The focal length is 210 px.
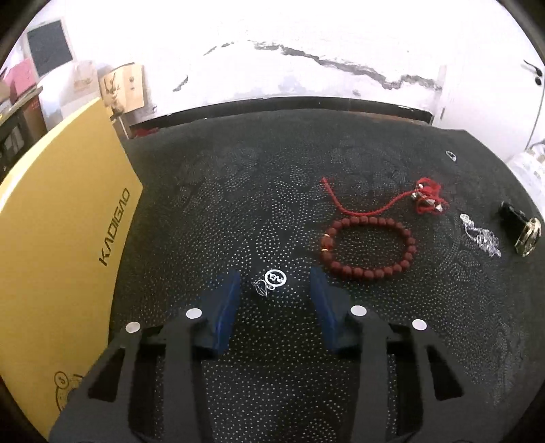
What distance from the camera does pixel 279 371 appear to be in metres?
0.09

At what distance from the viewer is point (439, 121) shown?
1164 millimetres

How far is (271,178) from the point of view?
18.6 cm

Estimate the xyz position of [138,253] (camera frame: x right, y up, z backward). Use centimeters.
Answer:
(-10.8, -2.6, -14.1)

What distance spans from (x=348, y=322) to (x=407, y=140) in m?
0.27

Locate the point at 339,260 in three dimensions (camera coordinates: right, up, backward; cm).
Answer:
(4.4, -2.7, -13.3)

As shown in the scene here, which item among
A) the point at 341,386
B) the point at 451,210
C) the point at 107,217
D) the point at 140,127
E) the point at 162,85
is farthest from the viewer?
the point at 140,127

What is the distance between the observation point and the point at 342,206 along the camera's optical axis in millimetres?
162

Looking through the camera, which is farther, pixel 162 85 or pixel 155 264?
pixel 162 85

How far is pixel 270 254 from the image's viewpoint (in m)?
0.14

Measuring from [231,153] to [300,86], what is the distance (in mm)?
1314

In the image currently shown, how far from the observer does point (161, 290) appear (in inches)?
4.83

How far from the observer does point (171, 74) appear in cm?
102.9

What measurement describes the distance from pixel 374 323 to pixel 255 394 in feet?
0.24

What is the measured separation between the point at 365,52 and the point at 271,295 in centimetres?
159.1

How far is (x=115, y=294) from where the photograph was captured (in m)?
0.12

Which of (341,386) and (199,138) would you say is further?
(199,138)

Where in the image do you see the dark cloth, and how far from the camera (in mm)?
(272, 204), 167 mm
